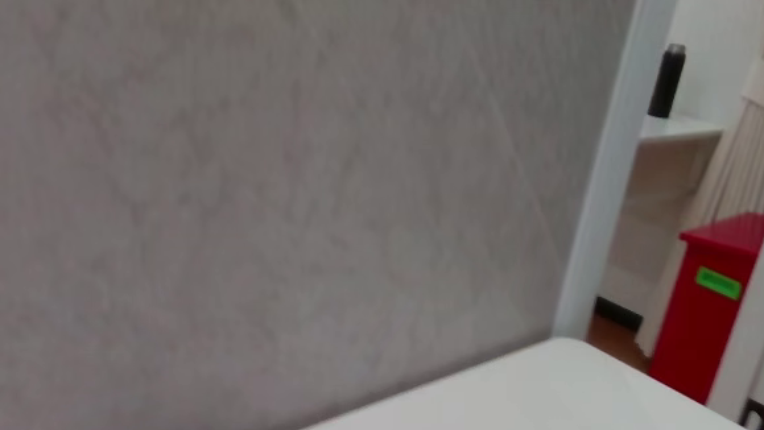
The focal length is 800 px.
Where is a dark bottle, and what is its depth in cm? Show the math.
Position in the image: (676, 54)
Edge pixels: (658, 116), (678, 43)
Apparent size = √((678 - 658)² + (116 - 43)²) = 76 px
Actual size ≈ 21.4 cm
Distance = focal length · actual size / apparent size = 800 · 21.4 / 76 = 225.3 cm
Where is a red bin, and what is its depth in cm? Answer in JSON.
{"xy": [722, 249], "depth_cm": 192.8}
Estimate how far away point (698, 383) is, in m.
2.03
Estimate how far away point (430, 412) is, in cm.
68.0
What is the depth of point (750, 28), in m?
2.29
